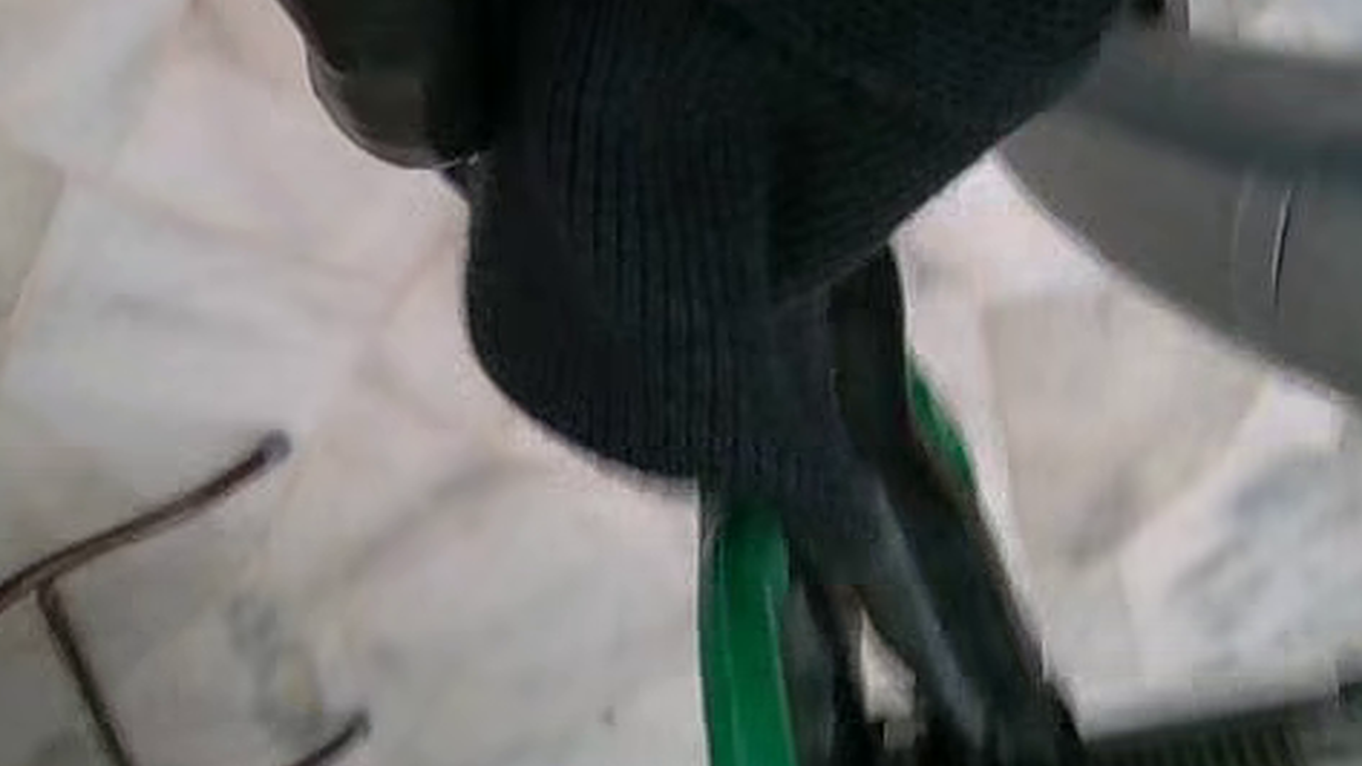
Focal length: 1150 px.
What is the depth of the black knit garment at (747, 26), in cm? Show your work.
Real size ≈ 3.5 cm
Edges: (508, 24), (1104, 30)
Size in the image = √((1104 - 508)² + (30 - 24)²) = 596 px
Distance from the camera = focal length · real size / size in the image = 1150 · 3.5 / 596 = 6.8 cm
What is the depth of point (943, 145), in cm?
6.8
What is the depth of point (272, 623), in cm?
116.7
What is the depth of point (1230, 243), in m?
0.29
